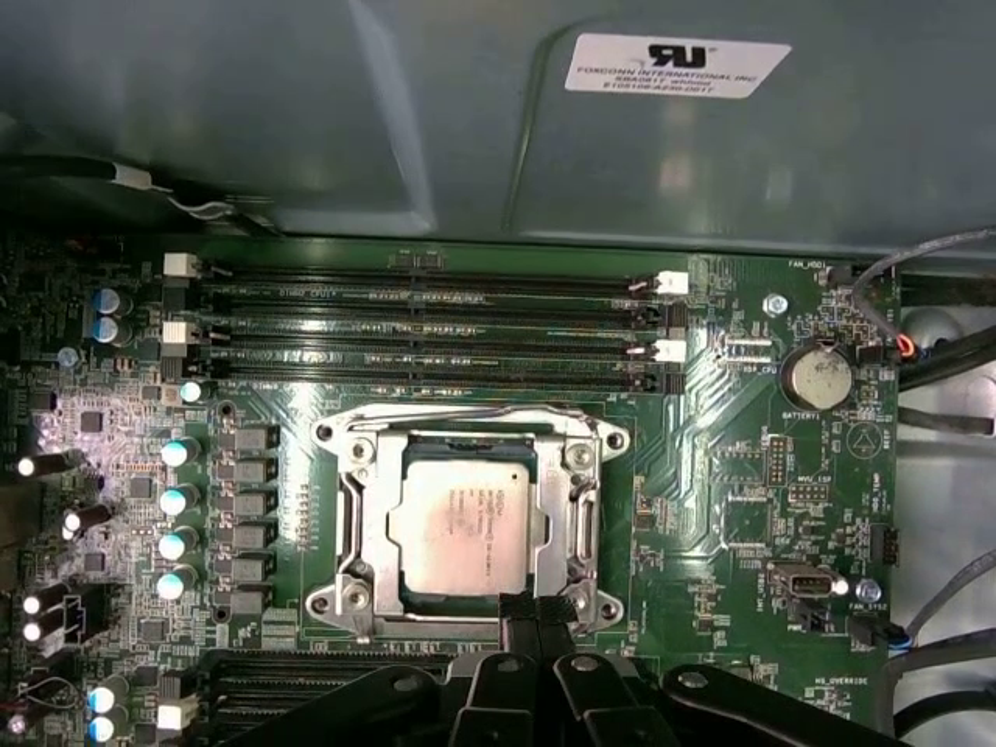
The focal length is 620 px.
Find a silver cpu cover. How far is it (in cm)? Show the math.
Pixel: (469, 501)
Opposite edges: (336, 522), (598, 522)
Size in pixels = 598 - 336 = 262 px
Real size ≈ 8.3 cm
Distance from the camera = focal length * real size / size in pixels = 620 * 8.3 / 262 = 19.6 cm
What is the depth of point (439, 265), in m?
0.20
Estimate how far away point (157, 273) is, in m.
0.20
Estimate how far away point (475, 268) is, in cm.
19.9
